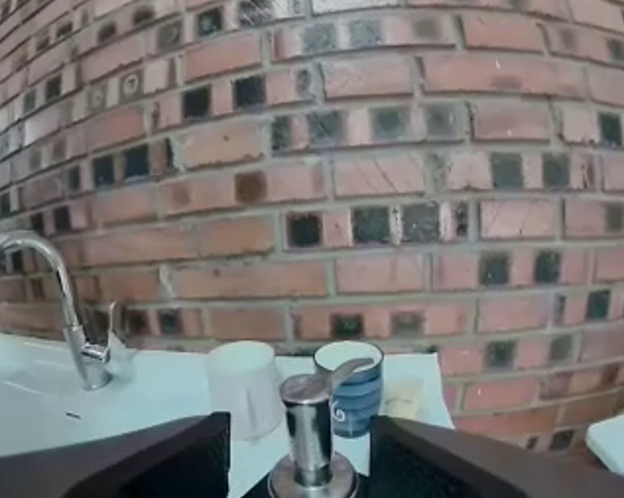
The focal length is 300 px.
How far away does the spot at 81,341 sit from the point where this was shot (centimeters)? ~36.7 cm
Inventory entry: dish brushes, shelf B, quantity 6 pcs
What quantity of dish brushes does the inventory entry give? The entry gives a quantity of 6 pcs.
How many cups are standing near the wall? There are two cups near the wall.
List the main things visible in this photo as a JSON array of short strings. ["brick wall", "faucet", "white cup", "blue cup", "metal object with a lever", "white sink", "black gripper fingers"]
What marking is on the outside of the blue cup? A white swirl
